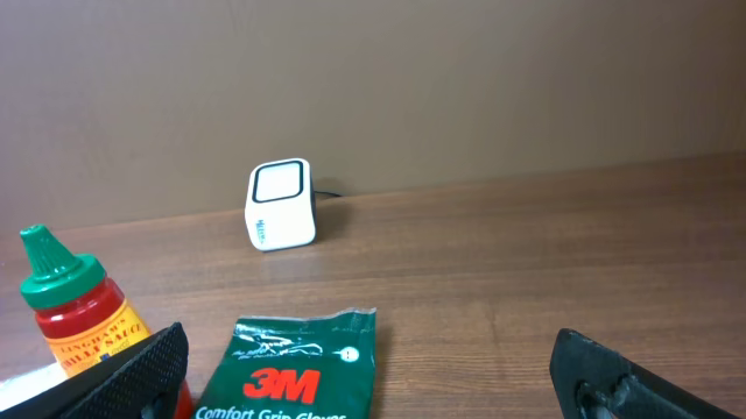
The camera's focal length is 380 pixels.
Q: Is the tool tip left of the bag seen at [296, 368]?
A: nope
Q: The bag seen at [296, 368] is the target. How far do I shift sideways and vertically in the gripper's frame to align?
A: left by 0.060 metres and down by 0.175 metres
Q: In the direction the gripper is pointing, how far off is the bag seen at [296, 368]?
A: 0.152 metres
